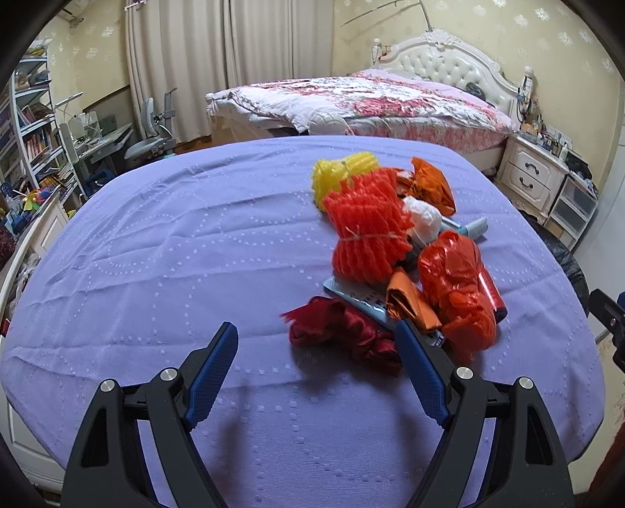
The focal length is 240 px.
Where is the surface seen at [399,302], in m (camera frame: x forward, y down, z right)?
(0.120, 0.021, 0.044)

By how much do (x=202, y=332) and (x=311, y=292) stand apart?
8.1 centimetres

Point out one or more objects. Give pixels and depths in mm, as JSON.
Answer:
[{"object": "dark red crumpled wrapper", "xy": [344, 332], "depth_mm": 121}, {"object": "purple-clothed counter", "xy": [176, 250], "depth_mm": 195}, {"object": "flat printed packet", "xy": [359, 301], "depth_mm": 151}]

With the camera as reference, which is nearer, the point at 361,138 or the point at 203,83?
the point at 361,138

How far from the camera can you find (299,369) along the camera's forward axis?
5.04 inches

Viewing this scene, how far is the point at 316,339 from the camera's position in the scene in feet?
0.406

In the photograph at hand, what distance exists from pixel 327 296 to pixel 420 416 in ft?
0.327

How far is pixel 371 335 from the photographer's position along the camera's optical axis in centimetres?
12.1

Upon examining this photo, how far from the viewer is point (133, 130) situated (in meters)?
1.696

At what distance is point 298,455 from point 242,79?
3.005 metres

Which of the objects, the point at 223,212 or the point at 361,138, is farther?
the point at 361,138

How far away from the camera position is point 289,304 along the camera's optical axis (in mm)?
159

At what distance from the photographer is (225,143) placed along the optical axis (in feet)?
5.350

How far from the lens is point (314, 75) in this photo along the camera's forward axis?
2412 mm

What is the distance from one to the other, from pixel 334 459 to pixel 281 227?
18.5 centimetres

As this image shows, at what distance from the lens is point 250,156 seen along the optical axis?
0.335 meters

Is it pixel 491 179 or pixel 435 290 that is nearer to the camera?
pixel 435 290

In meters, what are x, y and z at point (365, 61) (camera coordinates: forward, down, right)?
(2.214, -2.575, 0.638)
